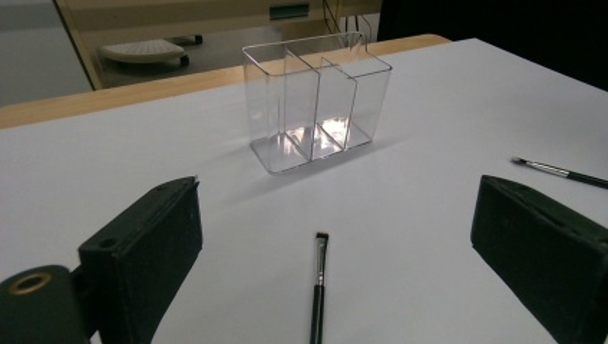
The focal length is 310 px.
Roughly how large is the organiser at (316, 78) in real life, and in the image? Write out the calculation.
Physical span ~ 13.2 cm
Edges: (248, 111), (384, 92)
Span in pixels = sqrt((384 - 248)**2 + (111 - 92)**2) = 137 px
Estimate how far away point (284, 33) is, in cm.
221.3
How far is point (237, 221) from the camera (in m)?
0.255
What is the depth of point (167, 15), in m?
1.272
